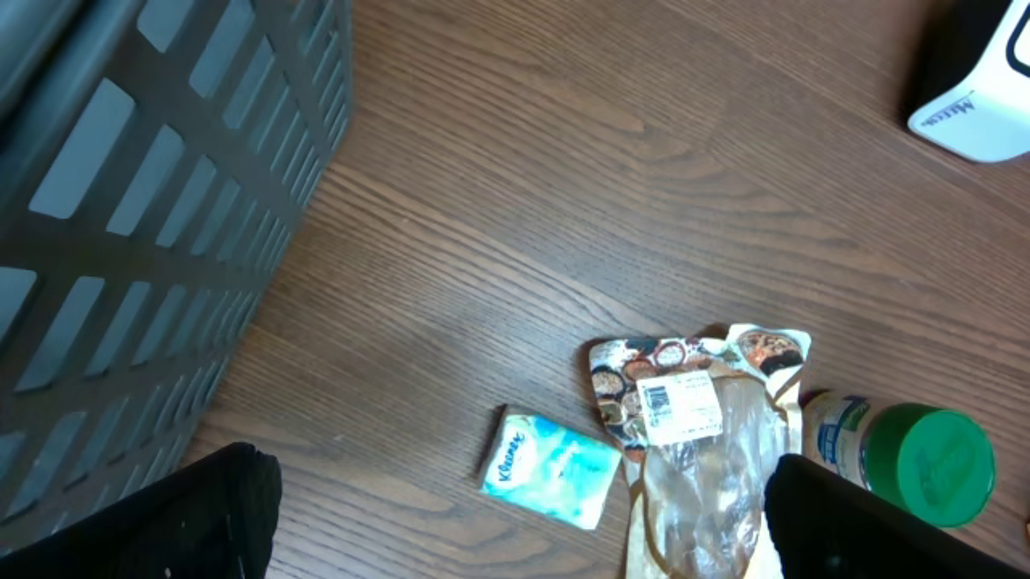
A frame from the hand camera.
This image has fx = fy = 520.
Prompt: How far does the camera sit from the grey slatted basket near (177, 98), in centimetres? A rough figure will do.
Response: 12 cm

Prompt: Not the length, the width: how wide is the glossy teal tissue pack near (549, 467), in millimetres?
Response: 52 mm

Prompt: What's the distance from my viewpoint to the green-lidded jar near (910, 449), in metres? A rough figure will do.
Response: 0.29 m

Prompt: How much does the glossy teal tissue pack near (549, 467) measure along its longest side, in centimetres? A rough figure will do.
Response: 7 cm

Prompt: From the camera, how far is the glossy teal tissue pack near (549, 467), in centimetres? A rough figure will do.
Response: 31 cm

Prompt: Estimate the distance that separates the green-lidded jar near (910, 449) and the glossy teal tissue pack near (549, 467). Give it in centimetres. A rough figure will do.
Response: 20 cm

